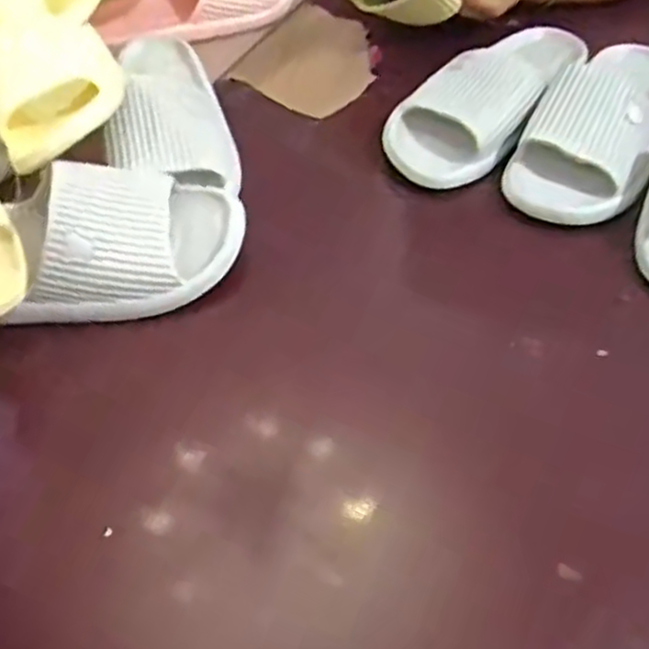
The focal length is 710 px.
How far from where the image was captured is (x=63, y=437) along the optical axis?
59.6cm

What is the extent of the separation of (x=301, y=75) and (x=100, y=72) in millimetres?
249

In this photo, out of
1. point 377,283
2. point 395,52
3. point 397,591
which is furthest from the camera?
point 395,52

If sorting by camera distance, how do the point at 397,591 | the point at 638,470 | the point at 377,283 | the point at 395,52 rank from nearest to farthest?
the point at 638,470, the point at 397,591, the point at 377,283, the point at 395,52

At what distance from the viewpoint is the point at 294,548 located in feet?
1.95

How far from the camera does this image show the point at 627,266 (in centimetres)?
59.9

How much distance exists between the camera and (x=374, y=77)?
773mm

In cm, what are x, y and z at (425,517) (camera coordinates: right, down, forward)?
(8.2, 15.6, 57.1)

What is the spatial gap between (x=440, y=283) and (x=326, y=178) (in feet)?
0.47

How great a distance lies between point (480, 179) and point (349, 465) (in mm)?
290

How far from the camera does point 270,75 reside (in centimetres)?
75.8

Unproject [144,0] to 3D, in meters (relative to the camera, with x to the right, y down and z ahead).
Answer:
(-0.206, -0.371, 0.810)

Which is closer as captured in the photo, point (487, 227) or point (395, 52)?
point (487, 227)

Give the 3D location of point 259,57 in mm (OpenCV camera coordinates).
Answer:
(-72, -296, 784)

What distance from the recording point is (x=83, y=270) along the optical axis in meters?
0.52

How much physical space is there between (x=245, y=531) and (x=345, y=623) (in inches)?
4.43

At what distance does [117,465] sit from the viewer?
60.8 cm

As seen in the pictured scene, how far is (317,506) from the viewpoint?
0.60m

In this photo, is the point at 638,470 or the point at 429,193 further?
the point at 429,193

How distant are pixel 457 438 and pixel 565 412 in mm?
88

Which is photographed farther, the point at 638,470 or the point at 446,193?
the point at 446,193

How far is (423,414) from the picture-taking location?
1.949 feet

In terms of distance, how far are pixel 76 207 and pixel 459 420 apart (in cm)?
34.3
